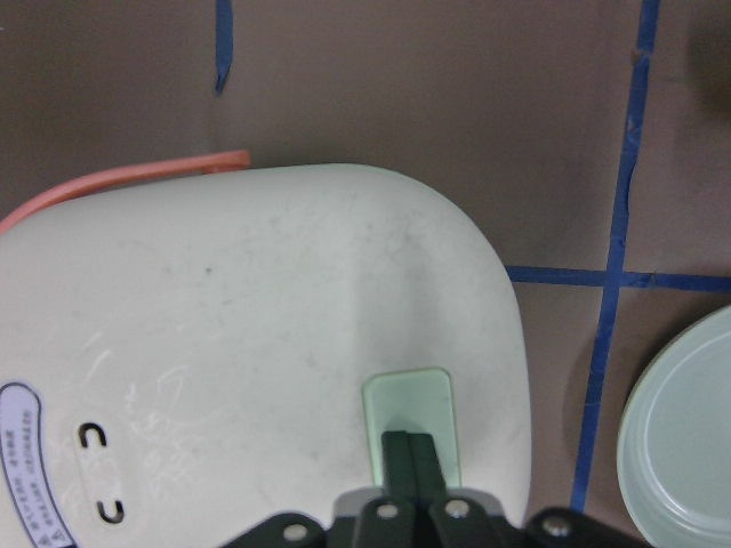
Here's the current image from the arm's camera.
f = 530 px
greater camera distance (the surface at <587, 476>, the surface at <181, 443>) = the surface at <587, 476>
distance between the surface at <431, 264> and the surface at <181, 443> = 9.1 centimetres
the surface at <39, 270> camera depth = 15.2 centimetres
depth offset the surface at <529, 319> relative to the surface at <431, 264> = 18.5 centimetres
the surface at <39, 270> → the surface at <207, 330> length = 5.2 centimetres
distance camera to the surface at <674, 41> = 30.1 centimetres
the surface at <207, 330> z distance from camera = 15.1 centimetres
